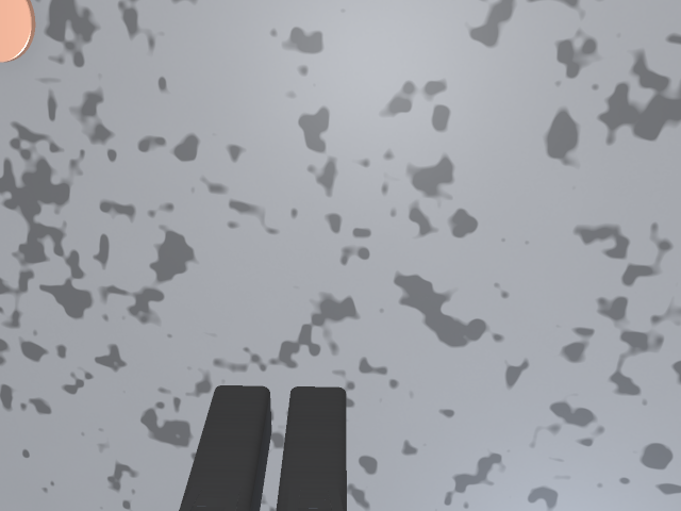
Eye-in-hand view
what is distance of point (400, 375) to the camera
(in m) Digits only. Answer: 0.177
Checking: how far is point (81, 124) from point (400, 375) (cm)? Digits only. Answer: 11.0
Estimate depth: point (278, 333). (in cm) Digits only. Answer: 17.9
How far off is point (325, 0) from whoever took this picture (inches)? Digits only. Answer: 6.0
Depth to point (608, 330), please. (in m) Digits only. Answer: 0.163
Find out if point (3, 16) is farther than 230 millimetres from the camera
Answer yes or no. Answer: no
